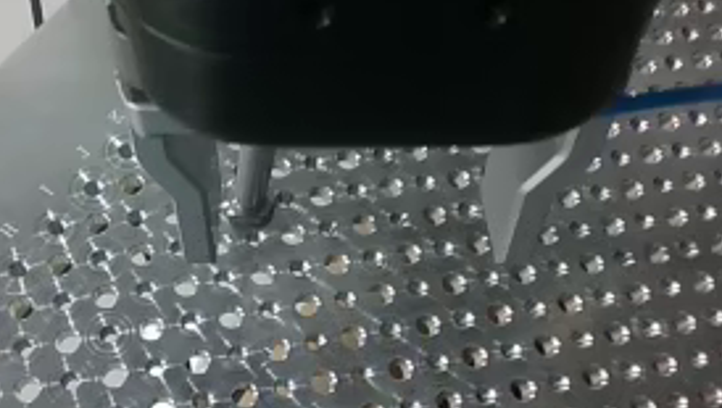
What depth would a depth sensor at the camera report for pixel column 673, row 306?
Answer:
The camera sees pixel column 673, row 306 at a depth of 31.9 cm.
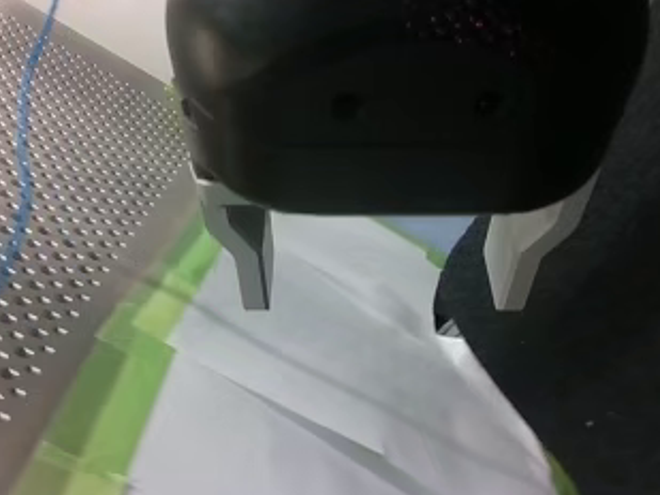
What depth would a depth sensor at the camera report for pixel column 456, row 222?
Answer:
The camera sees pixel column 456, row 222 at a depth of 102.7 cm.
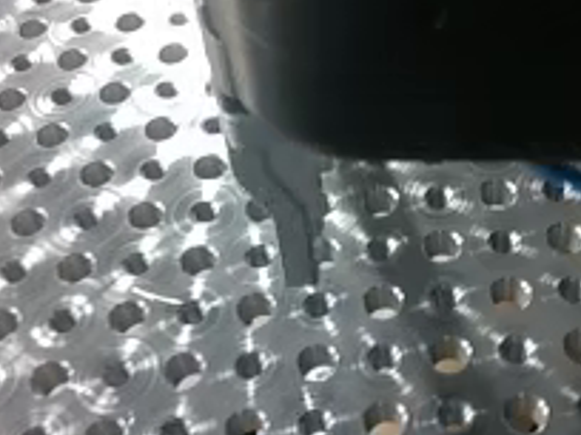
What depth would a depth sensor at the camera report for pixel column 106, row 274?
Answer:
The camera sees pixel column 106, row 274 at a depth of 20.7 cm.
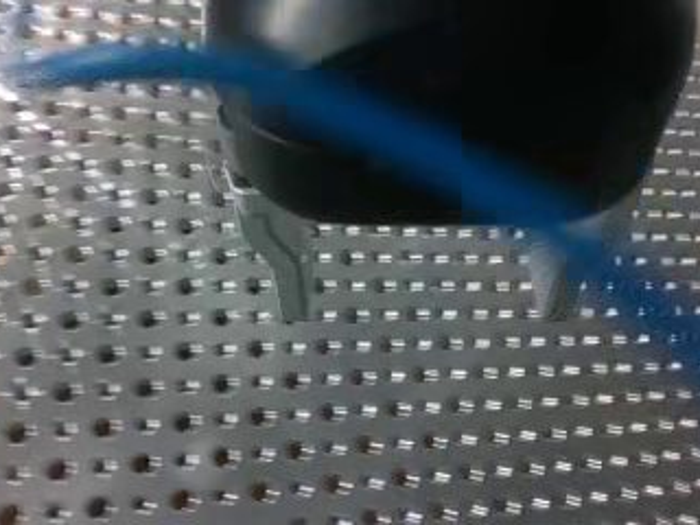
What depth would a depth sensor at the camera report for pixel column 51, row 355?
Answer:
The camera sees pixel column 51, row 355 at a depth of 25.4 cm.
